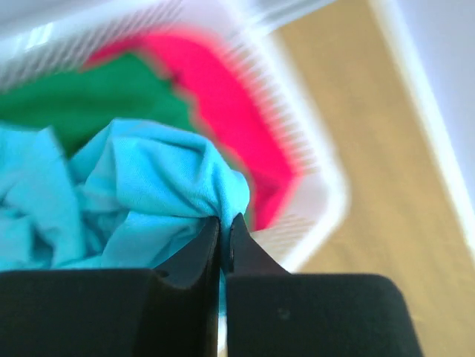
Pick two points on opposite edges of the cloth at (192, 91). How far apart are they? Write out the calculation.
Actual span ≈ 21.4 cm
Edge pixels: (135, 36), (292, 189)
Span in pixels = √((292 - 135)² + (189 - 36)²) = 219 px
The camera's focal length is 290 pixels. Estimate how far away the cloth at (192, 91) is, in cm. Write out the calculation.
Depth = focal length · actual span / span in pixels = 290 · 21.4 / 219 = 28.3 cm
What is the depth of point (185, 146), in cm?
14.5
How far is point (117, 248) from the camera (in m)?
0.137
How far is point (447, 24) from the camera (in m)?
0.469
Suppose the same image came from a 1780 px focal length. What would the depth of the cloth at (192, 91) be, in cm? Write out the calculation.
Depth = focal length · actual span / span in pixels = 1780 · 21.4 / 219 = 173.9 cm
